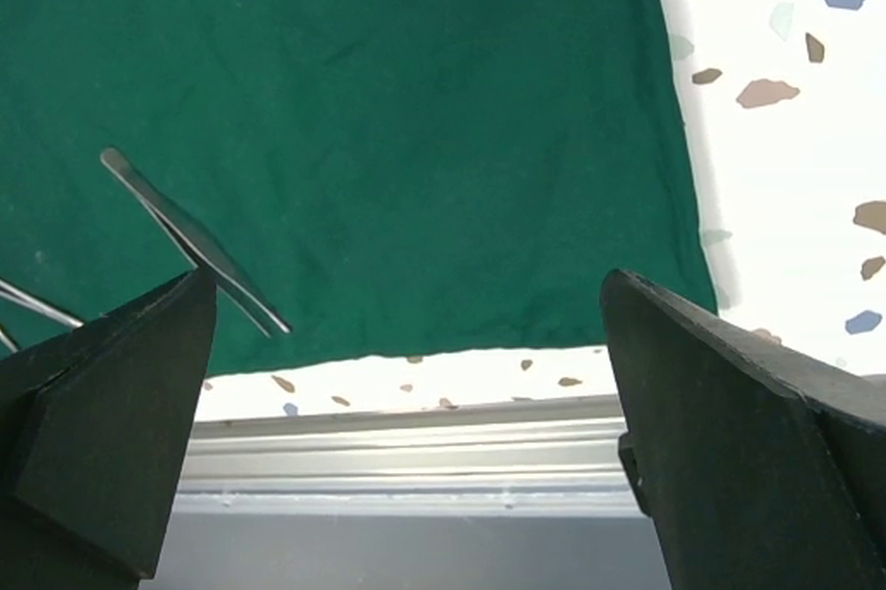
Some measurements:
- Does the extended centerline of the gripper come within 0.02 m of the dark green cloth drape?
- no
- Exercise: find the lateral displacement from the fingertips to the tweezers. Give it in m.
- About 0.123 m to the left, I think.
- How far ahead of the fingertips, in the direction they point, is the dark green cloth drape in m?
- Looks like 0.150 m.
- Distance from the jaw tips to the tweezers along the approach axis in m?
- About 0.143 m.
